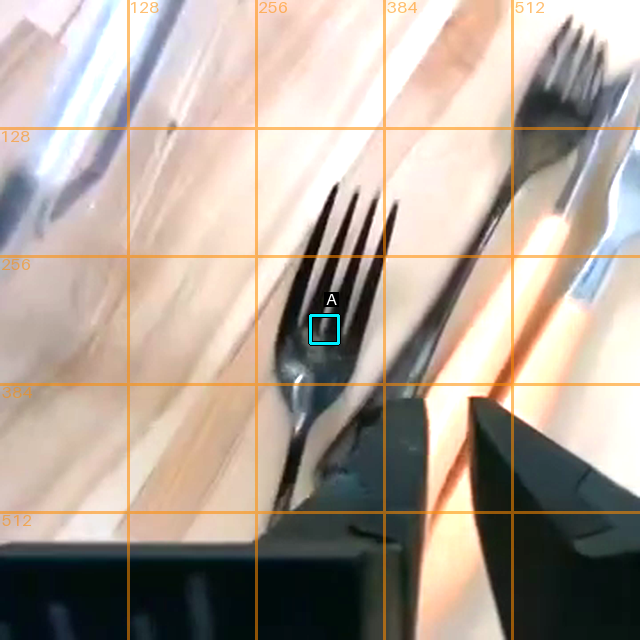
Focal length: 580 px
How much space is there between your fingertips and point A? 67 mm
